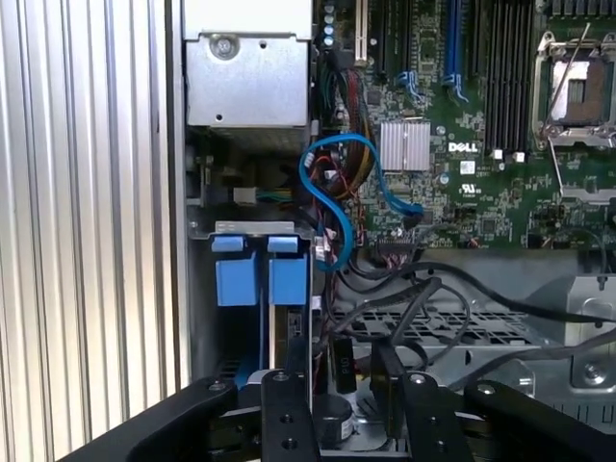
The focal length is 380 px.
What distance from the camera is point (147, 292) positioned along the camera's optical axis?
0.37 metres

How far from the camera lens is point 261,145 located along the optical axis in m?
0.28

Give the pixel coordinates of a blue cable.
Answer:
(338,214)

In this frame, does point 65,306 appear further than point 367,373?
Yes

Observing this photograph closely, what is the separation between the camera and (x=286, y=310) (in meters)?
0.22

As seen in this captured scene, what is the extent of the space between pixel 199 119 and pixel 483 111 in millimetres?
263

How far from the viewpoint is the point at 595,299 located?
27.4cm

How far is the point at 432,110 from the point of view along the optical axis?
1.113 ft

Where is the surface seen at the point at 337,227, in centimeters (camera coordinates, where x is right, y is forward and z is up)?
(2.3, 29.6, 0.7)

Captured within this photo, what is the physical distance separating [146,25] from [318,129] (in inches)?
7.71

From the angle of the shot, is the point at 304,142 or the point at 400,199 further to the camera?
the point at 400,199

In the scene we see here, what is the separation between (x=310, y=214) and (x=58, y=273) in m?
0.26

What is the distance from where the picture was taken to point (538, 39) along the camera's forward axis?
13.22 inches

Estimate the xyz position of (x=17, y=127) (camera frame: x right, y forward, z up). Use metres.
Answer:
(-0.272, 0.353, 0.102)

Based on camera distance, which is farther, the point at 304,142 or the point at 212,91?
the point at 304,142

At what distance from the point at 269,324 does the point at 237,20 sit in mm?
166

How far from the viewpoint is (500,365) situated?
256mm

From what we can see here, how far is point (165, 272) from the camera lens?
371 millimetres
